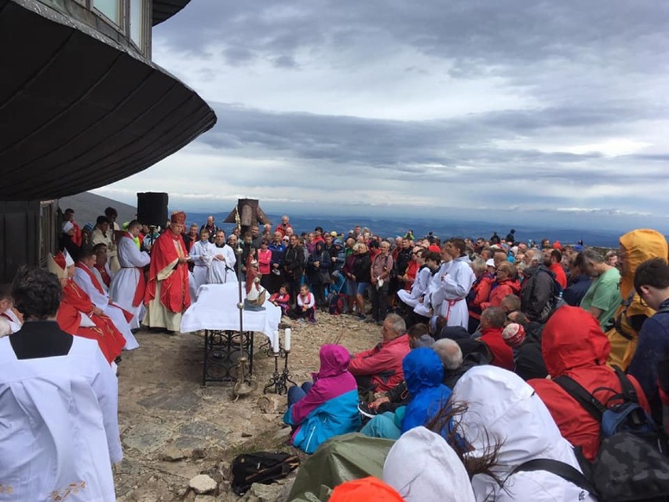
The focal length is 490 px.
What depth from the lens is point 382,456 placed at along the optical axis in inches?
108

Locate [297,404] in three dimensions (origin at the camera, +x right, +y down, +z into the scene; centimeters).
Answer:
(-37, 151, 487)

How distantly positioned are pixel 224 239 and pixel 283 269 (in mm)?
2002

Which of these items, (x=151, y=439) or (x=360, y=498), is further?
(x=151, y=439)

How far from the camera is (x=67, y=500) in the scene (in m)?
2.49

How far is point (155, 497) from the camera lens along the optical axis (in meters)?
4.13

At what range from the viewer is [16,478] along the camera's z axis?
2.35m

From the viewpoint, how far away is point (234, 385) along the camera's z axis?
6613mm

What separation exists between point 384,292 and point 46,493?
8822 millimetres

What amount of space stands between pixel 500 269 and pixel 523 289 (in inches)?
19.7

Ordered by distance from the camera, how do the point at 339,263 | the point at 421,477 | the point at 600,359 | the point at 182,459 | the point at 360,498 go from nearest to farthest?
1. the point at 360,498
2. the point at 421,477
3. the point at 600,359
4. the point at 182,459
5. the point at 339,263

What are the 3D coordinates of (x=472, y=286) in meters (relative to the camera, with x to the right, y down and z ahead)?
(2.15, 0.55, 7.69)

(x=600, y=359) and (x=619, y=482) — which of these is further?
(x=600, y=359)

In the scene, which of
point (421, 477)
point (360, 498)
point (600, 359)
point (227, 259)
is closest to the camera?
point (360, 498)

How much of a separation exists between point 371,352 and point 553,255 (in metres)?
3.52

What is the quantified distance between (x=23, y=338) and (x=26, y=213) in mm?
5821

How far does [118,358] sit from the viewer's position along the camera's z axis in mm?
7223

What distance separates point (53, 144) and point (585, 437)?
4658 mm

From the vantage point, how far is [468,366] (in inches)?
168

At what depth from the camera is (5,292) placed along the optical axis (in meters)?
4.29

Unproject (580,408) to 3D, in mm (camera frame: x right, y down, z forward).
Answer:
(1317, 840, 2635)

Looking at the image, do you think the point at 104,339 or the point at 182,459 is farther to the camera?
the point at 104,339

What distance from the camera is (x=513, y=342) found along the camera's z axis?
4707mm
